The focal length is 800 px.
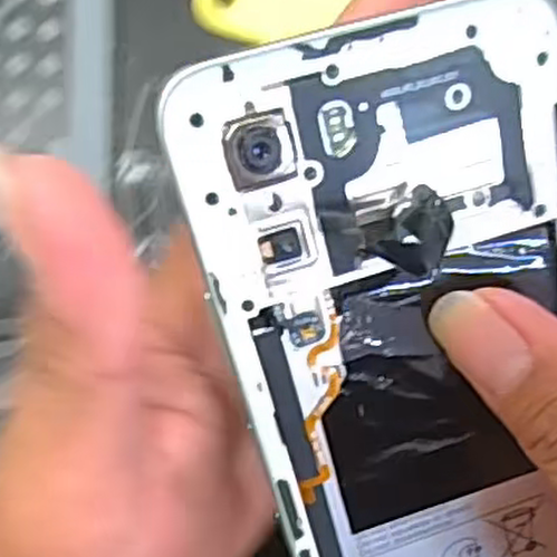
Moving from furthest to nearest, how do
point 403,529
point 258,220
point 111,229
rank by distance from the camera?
1. point 403,529
2. point 258,220
3. point 111,229

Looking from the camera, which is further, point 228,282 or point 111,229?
point 228,282

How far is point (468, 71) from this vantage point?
148 millimetres

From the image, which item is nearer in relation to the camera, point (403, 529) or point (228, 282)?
point (228, 282)

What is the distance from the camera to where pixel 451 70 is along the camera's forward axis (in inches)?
5.81

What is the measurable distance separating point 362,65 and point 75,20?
192mm

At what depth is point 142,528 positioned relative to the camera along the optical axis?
0.501 ft

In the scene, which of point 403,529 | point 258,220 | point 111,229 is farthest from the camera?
point 403,529

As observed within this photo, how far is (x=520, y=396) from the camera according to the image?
15.2cm

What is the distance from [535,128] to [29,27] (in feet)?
0.698

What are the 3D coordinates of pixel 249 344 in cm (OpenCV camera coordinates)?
(-0.5, 1.3, 15.8)

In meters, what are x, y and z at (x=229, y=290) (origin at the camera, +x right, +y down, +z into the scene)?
(-0.009, 0.003, 0.153)

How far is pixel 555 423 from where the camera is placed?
147 millimetres

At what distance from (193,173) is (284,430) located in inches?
2.19

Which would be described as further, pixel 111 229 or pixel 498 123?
pixel 498 123

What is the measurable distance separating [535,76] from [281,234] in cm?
5.6

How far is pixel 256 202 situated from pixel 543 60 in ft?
0.195

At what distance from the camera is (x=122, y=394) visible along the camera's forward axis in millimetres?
138

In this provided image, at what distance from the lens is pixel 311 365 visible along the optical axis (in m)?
0.161

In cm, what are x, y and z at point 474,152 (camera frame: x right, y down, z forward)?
(3.8, -2.4, 15.4)

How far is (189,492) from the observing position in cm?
16.8

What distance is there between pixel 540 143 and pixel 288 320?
6.0 cm

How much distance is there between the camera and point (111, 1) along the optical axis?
310 mm
